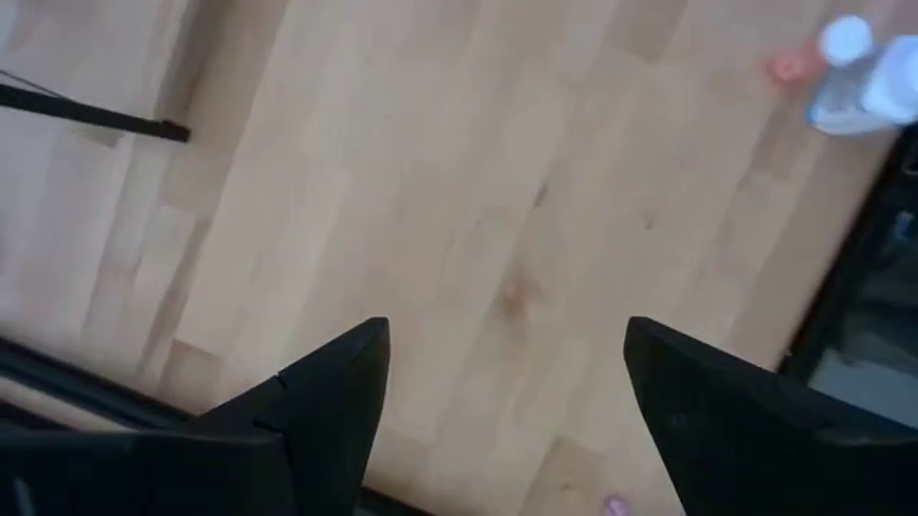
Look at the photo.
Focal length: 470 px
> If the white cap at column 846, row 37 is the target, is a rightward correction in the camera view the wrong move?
no
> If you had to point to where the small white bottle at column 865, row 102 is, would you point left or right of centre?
right
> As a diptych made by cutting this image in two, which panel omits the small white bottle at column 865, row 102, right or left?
left
